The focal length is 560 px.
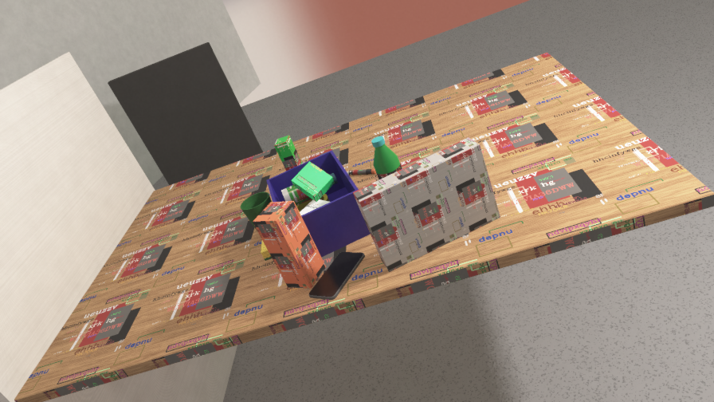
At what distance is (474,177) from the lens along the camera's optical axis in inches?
45.28

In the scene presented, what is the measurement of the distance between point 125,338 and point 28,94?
84.0 centimetres

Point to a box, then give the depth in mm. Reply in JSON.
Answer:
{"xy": [290, 244], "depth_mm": 1185}

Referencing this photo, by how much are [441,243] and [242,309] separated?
47.2cm

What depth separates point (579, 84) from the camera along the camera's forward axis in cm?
161.9

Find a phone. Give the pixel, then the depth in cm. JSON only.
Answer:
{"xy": [336, 275], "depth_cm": 123.0}

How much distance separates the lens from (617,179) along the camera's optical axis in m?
1.17

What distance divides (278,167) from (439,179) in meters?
0.91

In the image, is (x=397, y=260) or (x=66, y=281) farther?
(x=66, y=281)

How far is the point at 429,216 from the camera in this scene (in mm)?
1157

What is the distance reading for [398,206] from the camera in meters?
1.13

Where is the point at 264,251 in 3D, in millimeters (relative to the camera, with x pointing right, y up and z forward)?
(-233, -127, 1399)

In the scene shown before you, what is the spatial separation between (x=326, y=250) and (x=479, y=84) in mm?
910

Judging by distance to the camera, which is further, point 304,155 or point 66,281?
point 304,155

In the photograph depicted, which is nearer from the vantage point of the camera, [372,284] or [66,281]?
[372,284]

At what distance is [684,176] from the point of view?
110.1 cm

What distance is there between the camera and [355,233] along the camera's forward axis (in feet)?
4.36

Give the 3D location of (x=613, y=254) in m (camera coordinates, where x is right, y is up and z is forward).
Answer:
(0.970, -0.203, 2.101)

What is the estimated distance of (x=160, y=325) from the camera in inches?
52.55
